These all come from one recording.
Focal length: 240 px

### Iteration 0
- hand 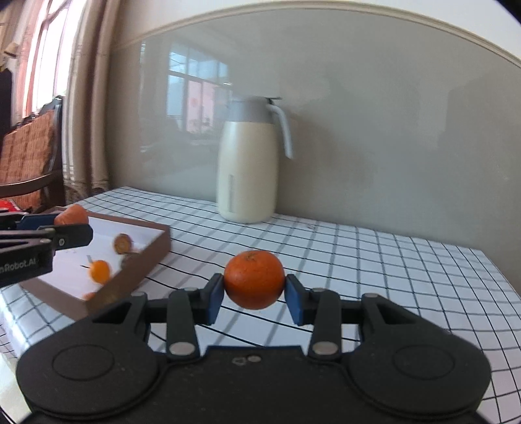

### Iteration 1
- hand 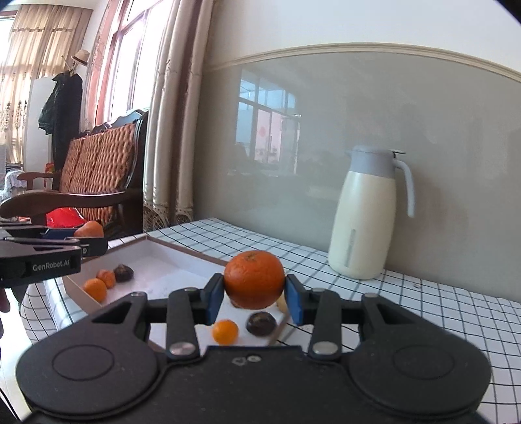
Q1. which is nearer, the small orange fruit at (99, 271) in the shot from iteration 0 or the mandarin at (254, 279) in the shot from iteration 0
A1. the mandarin

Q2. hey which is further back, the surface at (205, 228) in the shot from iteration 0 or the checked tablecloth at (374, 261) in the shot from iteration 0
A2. the surface at (205, 228) in the shot from iteration 0

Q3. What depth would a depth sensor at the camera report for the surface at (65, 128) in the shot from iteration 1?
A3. around 164.9 cm

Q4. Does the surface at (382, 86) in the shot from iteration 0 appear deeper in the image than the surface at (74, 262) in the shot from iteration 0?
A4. yes

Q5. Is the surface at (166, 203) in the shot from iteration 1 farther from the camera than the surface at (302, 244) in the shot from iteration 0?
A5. yes

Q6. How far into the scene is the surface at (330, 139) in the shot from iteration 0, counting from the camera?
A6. around 53.2 cm

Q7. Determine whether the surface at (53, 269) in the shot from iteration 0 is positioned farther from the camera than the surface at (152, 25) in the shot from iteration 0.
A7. no

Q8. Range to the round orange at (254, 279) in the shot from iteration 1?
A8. around 13.1 cm

